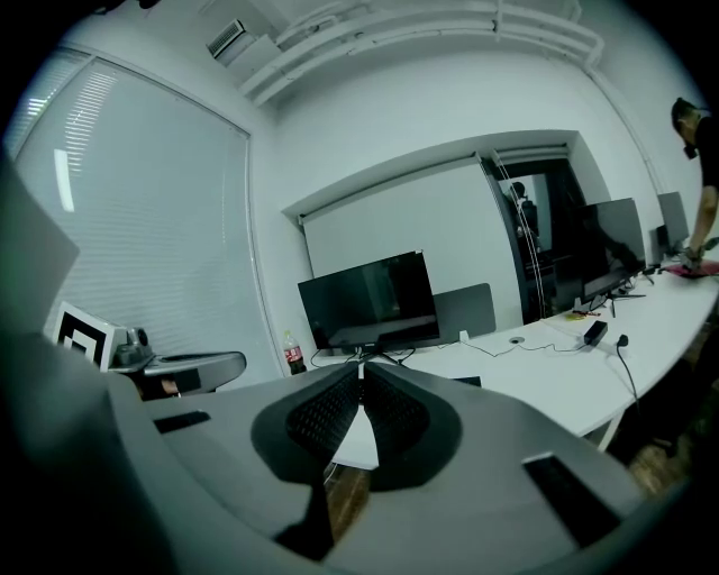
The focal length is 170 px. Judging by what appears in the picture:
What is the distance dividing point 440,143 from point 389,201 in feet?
1.52

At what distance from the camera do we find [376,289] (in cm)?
71.2

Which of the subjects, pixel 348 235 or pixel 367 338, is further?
pixel 348 235

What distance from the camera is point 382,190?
3.376 feet

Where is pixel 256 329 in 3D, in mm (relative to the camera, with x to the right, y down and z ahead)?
(-558, 248, 805)

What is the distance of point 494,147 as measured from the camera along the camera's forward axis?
0.73 m

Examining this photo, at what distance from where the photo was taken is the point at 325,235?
119.0 centimetres

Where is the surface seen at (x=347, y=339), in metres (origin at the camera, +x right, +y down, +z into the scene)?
(-0.068, 0.276, 0.803)

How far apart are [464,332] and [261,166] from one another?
166.2 centimetres

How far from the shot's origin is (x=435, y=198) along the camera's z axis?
917mm

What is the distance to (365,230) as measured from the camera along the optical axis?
108.1 cm

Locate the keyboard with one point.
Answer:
[470, 381]

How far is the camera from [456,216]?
88.1 cm

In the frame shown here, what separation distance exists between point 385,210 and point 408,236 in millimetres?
223

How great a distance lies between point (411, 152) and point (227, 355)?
3.693 feet

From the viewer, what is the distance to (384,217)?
1032 mm

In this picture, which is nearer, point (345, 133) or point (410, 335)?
point (410, 335)

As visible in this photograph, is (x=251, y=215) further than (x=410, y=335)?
Yes
